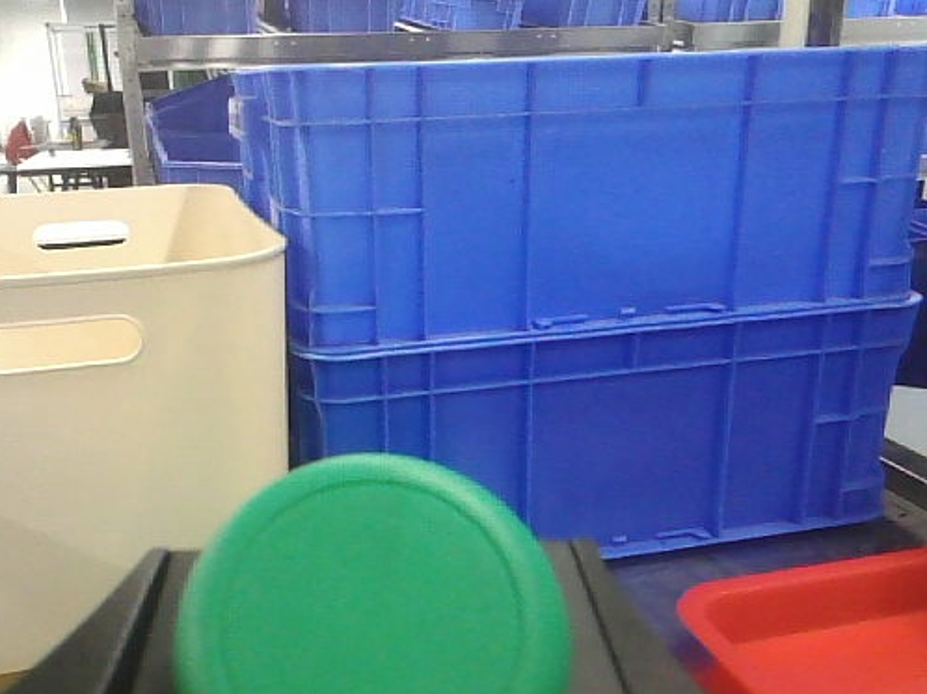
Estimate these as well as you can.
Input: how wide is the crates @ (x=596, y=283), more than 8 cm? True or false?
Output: true
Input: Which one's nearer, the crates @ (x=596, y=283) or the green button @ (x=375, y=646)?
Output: the green button
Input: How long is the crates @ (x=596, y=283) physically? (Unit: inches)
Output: 15.8 in
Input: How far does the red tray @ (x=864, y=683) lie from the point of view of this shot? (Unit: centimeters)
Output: 48.8 cm
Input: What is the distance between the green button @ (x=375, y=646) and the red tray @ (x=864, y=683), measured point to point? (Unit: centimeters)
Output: 50.5 cm
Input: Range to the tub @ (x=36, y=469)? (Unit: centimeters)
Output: 47.9 cm
